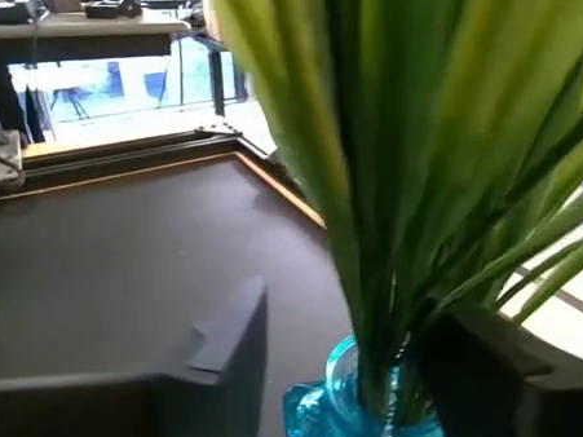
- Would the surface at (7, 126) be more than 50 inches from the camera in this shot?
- No
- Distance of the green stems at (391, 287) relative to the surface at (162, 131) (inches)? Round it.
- 26 inches
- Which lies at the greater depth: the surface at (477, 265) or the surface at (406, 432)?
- The surface at (406, 432)
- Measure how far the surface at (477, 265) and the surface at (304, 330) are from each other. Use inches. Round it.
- 10 inches
